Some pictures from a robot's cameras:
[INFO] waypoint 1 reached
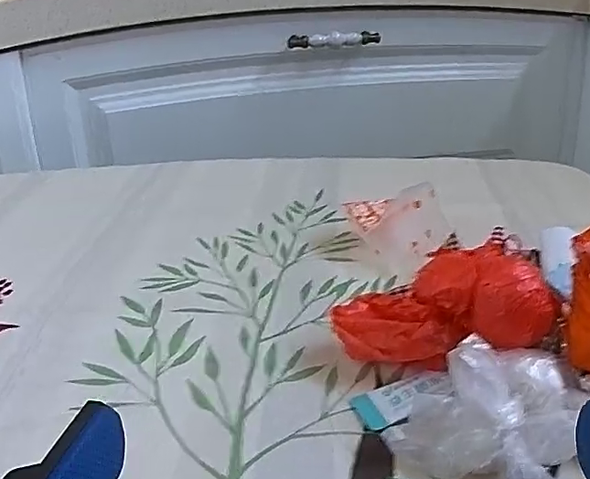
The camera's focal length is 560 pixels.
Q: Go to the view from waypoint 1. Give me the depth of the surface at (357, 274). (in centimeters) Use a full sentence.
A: The camera depth at the surface at (357, 274) is 33.5 cm.
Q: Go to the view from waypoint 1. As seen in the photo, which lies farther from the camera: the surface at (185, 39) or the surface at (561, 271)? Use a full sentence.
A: Of the surface at (185, 39) and the surface at (561, 271), the camera is farther from the surface at (185, 39).
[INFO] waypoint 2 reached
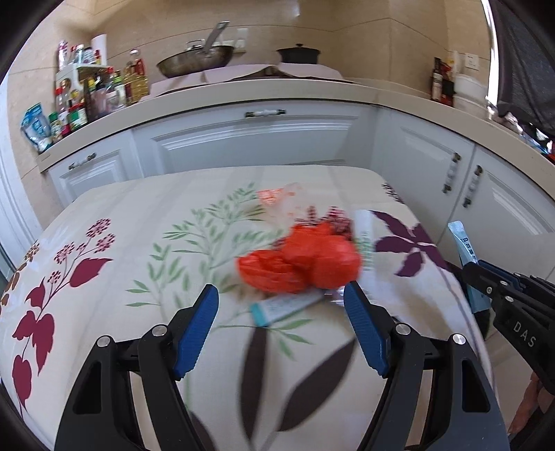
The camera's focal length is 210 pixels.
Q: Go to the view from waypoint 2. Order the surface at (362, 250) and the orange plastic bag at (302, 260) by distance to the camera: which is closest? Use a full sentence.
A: Between the surface at (362, 250) and the orange plastic bag at (302, 260), the one more in the foreground is the orange plastic bag at (302, 260).
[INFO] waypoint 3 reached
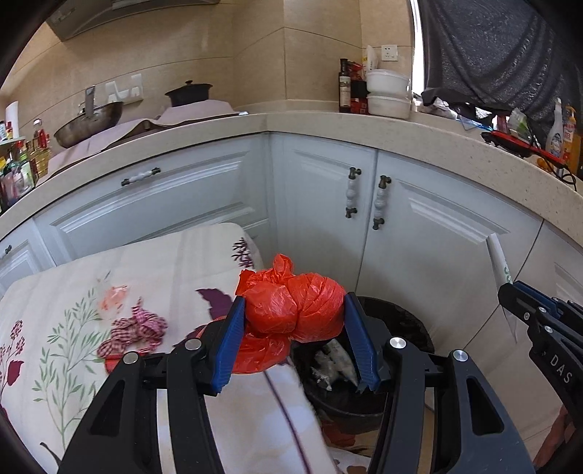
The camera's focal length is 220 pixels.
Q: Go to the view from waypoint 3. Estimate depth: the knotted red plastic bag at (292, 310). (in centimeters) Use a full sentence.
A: The distance between the lens and the knotted red plastic bag at (292, 310) is 10.8 cm.
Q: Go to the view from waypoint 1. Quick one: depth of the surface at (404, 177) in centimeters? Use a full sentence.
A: In camera coordinates, the surface at (404, 177) has a depth of 46.3 cm.
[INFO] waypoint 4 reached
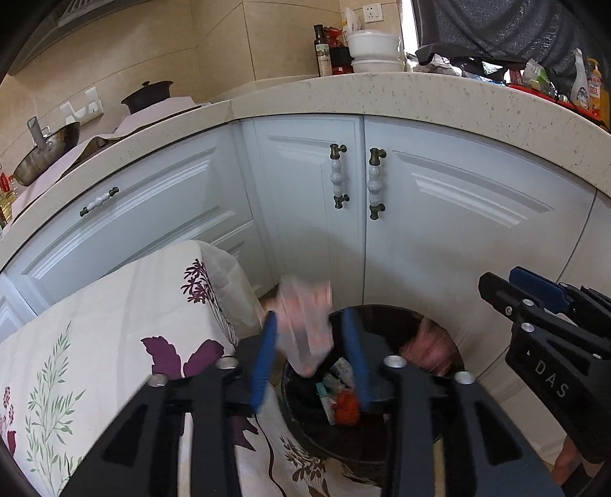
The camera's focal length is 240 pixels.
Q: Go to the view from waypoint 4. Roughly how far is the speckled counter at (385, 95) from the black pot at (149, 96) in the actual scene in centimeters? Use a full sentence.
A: The segment joining the speckled counter at (385, 95) and the black pot at (149, 96) has a length of 76.6 cm.
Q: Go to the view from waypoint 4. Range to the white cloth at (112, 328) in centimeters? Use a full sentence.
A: The distance from the camera to the white cloth at (112, 328) is 19.7 cm.
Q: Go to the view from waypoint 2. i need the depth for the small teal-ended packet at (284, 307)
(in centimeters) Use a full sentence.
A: The distance from the camera to the small teal-ended packet at (284, 307) is 17.0 cm.
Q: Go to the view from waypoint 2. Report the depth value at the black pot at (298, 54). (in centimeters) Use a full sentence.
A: The black pot at (298, 54) is at a depth of 64.7 cm.
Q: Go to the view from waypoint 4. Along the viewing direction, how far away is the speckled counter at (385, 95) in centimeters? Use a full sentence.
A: The camera depth at the speckled counter at (385, 95) is 24.2 cm.
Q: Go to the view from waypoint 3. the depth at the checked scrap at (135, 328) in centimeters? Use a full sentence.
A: Relative to the camera, the checked scrap at (135, 328) sits at a depth of 17.6 cm.
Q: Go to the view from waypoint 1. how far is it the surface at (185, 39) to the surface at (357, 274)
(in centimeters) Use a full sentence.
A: Going straight from the surface at (185, 39) to the surface at (357, 274) covers 45.3 cm.
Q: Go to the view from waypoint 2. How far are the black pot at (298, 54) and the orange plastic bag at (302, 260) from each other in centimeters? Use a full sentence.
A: Measured point to point, the black pot at (298, 54) and the orange plastic bag at (302, 260) are 90.7 cm apart.
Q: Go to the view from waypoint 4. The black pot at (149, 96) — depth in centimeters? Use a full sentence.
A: The camera is separated from the black pot at (149, 96) by 55.2 cm.
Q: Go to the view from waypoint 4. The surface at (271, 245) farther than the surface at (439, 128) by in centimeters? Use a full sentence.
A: The range offset of the surface at (271, 245) beyond the surface at (439, 128) is 61.2 cm.
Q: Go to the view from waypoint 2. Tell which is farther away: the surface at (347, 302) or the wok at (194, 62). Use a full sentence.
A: Checking the surface at (347, 302) against the wok at (194, 62), the farther from the camera turns out to be the wok at (194, 62).
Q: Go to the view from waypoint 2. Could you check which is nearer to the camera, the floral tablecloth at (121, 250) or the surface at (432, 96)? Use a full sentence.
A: In the comparison between the floral tablecloth at (121, 250) and the surface at (432, 96), the closer to the camera is the floral tablecloth at (121, 250).
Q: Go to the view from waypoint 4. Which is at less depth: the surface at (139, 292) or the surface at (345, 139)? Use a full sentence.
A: Measured from the camera, the closer of the surface at (139, 292) and the surface at (345, 139) is the surface at (139, 292).
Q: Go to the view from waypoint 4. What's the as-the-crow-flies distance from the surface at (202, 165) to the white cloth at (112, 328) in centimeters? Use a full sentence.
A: The actual distance between the surface at (202, 165) and the white cloth at (112, 328) is close to 48.8 cm.
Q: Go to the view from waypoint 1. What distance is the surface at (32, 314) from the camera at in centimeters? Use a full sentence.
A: From where the picture was taken, the surface at (32, 314) is about 31.3 cm away.
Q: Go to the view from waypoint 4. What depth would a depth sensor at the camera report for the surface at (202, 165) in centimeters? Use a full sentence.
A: The distance from the camera to the surface at (202, 165) is 56.9 cm.
